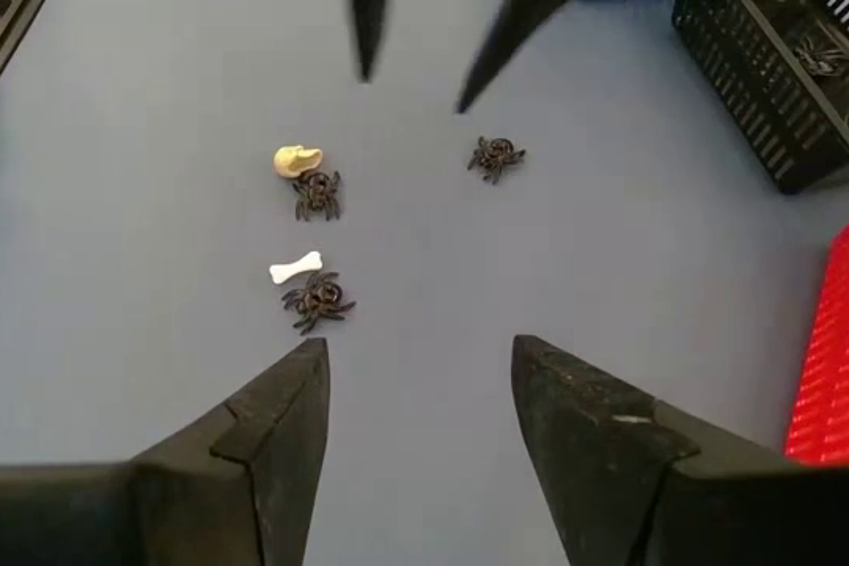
To approach the black spider seen at (496, 154) from its side facing away from the gripper, should you come in from the left or right, in the camera's view? Format: JSON
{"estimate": "right"}
A vertical partition drawn in the image halfway between the black spider seen at (496, 154) and the bone seen at (283, 272) splits the picture in two. Which part holds the black spider seen at (496, 154): right or left? Format: JSON
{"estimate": "right"}
If you had to point to where the bone seen at (283, 272) is, would you point left or right of centre? Format: JSON
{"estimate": "left"}
Rotate the picture 90 degrees anticlockwise: which edge, top or bottom, is the red basket seen at (832, 431) now closer to? Format: JSON
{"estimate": "top"}
